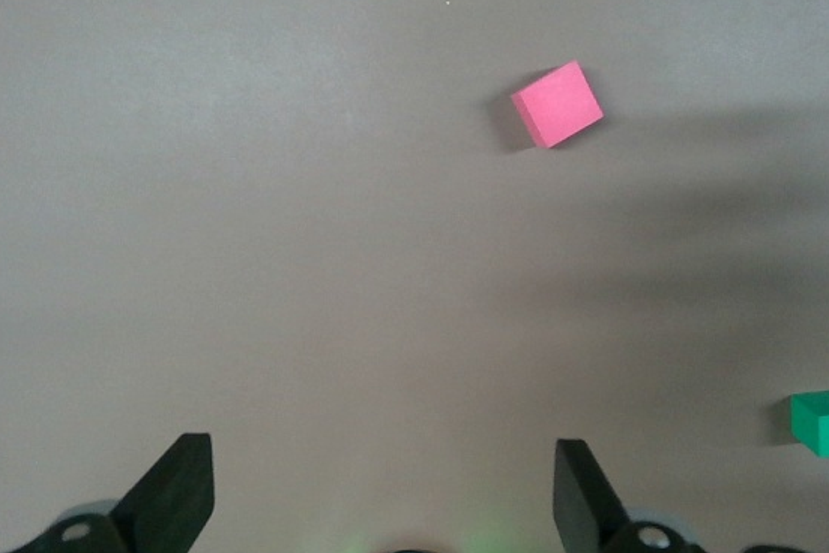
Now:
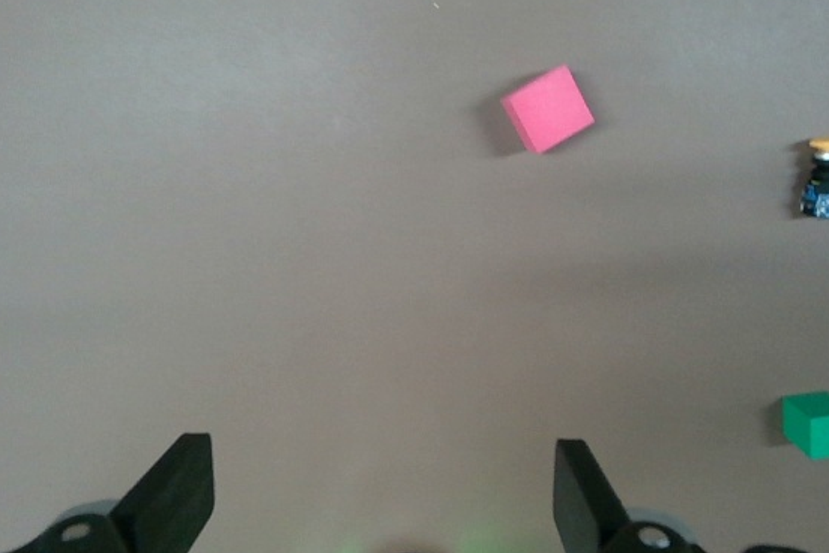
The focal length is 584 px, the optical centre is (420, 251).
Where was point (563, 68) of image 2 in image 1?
[573, 64]
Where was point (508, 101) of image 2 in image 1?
[518, 96]
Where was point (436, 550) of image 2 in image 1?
[442, 547]
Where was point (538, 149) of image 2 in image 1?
[547, 144]
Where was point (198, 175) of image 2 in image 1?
[211, 168]
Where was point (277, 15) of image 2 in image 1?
[291, 11]
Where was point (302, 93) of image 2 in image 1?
[315, 88]
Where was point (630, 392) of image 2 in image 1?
[637, 390]
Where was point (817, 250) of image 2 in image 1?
[825, 248]
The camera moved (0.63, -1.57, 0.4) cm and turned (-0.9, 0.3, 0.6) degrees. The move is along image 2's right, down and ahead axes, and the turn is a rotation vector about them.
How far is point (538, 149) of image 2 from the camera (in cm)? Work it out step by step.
Same point in image 1: (547, 144)
Lens distortion: small
With the camera's turn undone = (547, 144) rotated by (0.9, -0.3, -0.6) degrees = (543, 133)
Disparity in y = 133 - 149 = -16 px
Pixels from centre = 133 - 251 = -118 px
Depth = (focal length · move down - pixels from centre · move ahead) / disparity = (584 · (-1.57) - (-118) · 0.4) / (-16) = (-916.88 - (-47.2)) / (-16) = -869.68 / (-16) = 54.4 cm
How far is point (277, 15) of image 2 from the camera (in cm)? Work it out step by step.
Same point in image 1: (291, 11)
Lens distortion: small
With the camera's turn undone = (291, 11) rotated by (0.9, -0.3, -0.6) degrees = (284, 1)
Disparity in y = 1 - 15 = -14 px
Pixels from centre = 1 - 251 = -250 px
Depth = (focal length · move down - pixels from centre · move ahead) / disparity = (584 · (-1.57) - (-250) · 0.4) / (-14) = (-916.88 - (-100)) / (-14) = -816.88 / (-14) = 58.3 cm
